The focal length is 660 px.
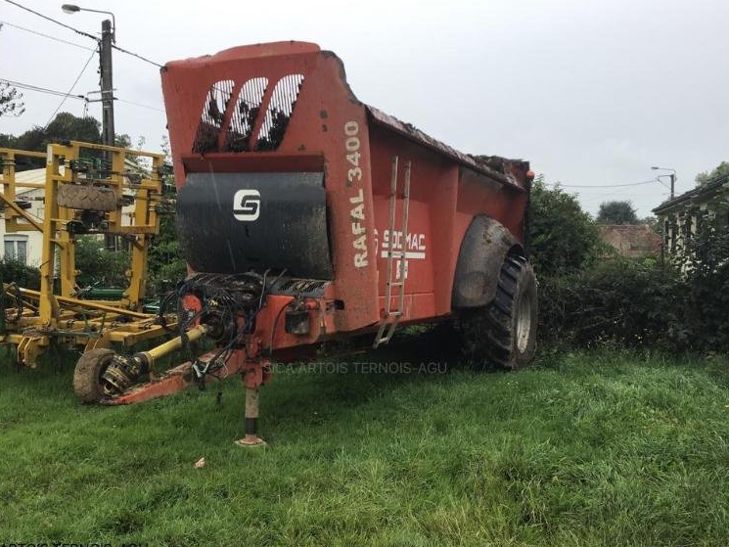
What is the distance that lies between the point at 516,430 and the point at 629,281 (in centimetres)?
412

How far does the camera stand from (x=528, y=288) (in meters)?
7.39

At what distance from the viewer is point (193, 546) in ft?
10.2

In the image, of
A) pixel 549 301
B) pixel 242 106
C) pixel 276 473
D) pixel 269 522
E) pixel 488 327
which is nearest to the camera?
pixel 269 522

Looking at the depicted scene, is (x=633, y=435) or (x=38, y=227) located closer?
(x=633, y=435)

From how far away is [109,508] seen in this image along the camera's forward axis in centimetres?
345

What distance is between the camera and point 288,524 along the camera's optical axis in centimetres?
329

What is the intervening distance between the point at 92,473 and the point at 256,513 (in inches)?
50.9

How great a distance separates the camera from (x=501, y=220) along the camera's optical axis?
7843mm

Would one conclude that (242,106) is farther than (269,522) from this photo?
Yes

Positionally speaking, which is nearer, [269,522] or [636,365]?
[269,522]

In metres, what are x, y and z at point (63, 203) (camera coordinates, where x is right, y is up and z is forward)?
(-3.10, 0.72, 6.74)

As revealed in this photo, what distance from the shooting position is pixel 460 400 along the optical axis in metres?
5.54

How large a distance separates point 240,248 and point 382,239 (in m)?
1.06

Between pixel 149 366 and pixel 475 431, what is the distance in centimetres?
227

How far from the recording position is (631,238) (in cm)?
2966

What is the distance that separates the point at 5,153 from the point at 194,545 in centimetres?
594

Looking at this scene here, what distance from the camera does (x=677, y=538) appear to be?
3179mm

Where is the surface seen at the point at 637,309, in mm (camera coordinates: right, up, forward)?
(3230, -428, 7846)

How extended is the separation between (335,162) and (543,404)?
8.16ft

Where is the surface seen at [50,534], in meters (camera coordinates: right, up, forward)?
(-1.53, -1.27, 3.18)

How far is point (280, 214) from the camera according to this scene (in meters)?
4.69

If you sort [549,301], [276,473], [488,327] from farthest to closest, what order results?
1. [549,301]
2. [488,327]
3. [276,473]
